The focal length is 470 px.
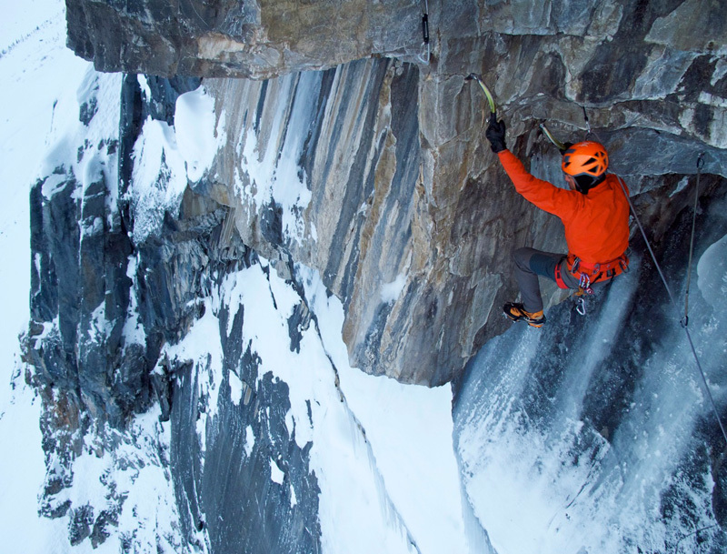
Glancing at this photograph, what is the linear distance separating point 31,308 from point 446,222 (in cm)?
1216

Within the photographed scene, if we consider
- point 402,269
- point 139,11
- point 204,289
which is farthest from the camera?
point 204,289

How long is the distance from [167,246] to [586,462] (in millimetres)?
9135

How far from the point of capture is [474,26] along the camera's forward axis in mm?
2906

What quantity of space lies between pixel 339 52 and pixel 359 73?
43.5 inches

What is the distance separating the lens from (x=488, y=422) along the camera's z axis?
16.3 feet

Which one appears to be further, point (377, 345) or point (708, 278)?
point (377, 345)

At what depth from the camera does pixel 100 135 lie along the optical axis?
10.9m

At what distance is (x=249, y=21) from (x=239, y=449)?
24.4ft

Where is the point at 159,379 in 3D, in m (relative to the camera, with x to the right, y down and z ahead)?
(-5.04, 2.54, 11.59)

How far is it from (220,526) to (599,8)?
10014 mm

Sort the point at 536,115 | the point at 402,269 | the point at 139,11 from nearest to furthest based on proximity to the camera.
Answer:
1. the point at 139,11
2. the point at 536,115
3. the point at 402,269

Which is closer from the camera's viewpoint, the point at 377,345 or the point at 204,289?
the point at 377,345

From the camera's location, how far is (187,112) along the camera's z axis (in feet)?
24.8

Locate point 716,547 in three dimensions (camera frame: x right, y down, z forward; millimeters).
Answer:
(2574, 1968, 3422)

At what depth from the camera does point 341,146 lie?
4.46 meters

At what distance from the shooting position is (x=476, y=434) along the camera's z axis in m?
5.03

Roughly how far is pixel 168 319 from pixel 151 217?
112 inches

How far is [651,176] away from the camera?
386 centimetres

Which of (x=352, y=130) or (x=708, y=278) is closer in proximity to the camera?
(x=708, y=278)

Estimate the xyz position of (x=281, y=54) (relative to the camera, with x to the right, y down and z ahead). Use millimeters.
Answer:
(-522, -1412, 2977)

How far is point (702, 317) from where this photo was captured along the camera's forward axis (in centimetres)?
360

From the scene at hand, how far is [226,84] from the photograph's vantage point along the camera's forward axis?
6.72 m
